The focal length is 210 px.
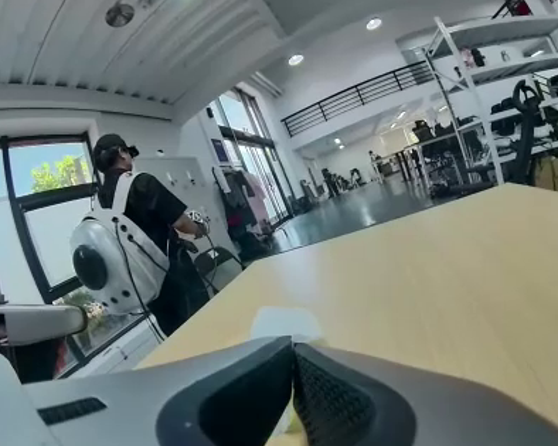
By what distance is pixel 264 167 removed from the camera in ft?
14.798

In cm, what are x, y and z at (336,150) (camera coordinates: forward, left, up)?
(465.6, -128.0, 166.0)

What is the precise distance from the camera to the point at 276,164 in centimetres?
466.8

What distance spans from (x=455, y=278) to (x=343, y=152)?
4.815m

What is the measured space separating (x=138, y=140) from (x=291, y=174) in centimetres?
311.1

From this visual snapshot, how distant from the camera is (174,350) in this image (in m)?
0.400

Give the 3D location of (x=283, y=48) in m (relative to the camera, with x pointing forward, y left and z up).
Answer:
(2.085, -0.018, 1.976)

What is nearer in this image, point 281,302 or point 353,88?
point 281,302

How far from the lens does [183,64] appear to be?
2052 millimetres

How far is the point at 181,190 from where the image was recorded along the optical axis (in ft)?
6.878

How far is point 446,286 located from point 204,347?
449 mm

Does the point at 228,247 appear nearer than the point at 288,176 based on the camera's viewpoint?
Yes

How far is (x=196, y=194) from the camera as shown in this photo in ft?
7.413

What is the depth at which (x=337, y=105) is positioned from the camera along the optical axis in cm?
435.2

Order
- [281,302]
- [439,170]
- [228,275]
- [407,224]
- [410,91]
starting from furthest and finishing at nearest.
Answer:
[410,91] → [439,170] → [228,275] → [407,224] → [281,302]

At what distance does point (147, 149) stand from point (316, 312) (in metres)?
2.772

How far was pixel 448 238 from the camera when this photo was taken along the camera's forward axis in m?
0.386
